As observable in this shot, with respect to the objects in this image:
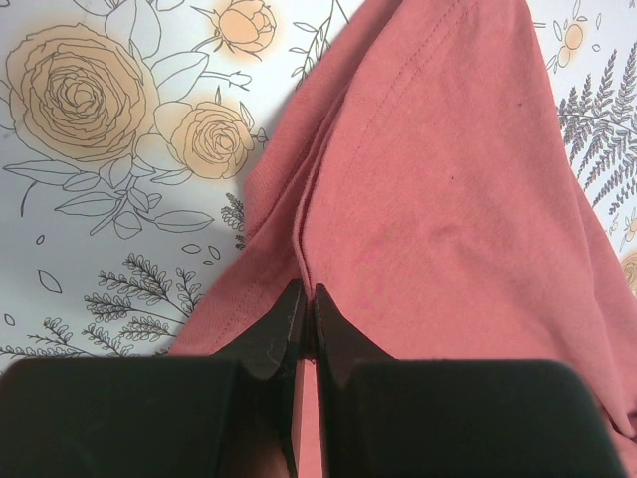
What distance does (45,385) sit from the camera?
1.27 inches

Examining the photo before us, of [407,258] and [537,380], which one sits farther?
[407,258]

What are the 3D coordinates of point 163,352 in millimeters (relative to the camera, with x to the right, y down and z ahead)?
(-58, 43, 155)

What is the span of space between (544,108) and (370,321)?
0.126 metres

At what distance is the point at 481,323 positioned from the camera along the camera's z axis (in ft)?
0.728

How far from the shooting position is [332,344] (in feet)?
0.280

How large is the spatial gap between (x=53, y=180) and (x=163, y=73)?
1.90 inches

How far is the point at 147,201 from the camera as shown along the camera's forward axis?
0.440ft

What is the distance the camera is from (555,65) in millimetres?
191

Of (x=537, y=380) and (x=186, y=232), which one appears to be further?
(x=186, y=232)

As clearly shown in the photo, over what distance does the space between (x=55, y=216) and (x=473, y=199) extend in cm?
17.0

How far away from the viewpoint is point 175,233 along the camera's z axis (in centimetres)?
14.1

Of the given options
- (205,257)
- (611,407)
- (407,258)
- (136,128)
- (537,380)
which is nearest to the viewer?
(537,380)

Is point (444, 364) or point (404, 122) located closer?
point (444, 364)

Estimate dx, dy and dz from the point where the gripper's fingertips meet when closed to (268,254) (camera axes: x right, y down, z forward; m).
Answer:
(-0.015, -0.013, 0.000)

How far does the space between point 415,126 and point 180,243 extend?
105mm

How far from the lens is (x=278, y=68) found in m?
0.137

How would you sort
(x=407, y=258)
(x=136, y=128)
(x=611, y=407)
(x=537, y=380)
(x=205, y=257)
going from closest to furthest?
(x=537, y=380), (x=136, y=128), (x=205, y=257), (x=407, y=258), (x=611, y=407)

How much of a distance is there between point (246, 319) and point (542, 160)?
0.510 ft

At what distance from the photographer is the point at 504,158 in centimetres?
18.1

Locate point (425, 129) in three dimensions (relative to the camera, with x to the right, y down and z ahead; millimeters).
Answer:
(48, -48, 164)

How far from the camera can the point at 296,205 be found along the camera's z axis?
146 millimetres

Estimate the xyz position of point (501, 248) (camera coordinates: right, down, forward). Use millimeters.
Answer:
(96, 3, 195)

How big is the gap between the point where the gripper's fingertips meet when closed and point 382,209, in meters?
0.050

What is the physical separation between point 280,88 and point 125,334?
0.352 ft

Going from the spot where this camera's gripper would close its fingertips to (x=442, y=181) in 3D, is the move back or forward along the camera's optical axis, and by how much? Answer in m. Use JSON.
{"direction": "forward", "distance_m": 0.027}

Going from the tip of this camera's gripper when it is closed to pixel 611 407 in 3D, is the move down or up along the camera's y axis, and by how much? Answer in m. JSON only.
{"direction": "down", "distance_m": 0.106}
